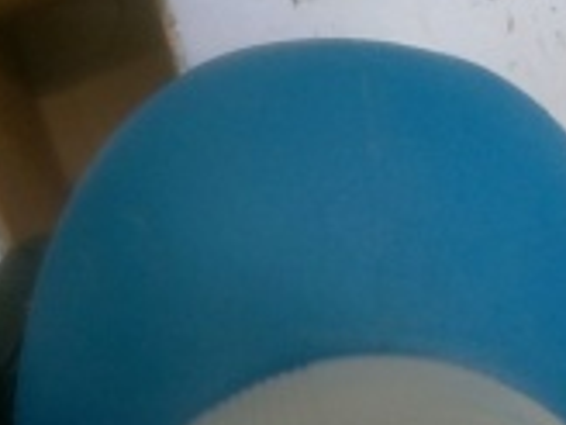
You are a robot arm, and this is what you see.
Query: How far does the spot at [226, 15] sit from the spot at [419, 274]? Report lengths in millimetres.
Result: 400
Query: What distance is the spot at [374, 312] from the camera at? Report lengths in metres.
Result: 0.076
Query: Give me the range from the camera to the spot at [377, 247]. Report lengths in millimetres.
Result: 79
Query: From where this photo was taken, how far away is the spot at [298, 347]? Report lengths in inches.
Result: 2.9
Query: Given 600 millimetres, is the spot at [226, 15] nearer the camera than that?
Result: yes
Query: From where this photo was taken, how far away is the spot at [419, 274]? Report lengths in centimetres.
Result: 7.8
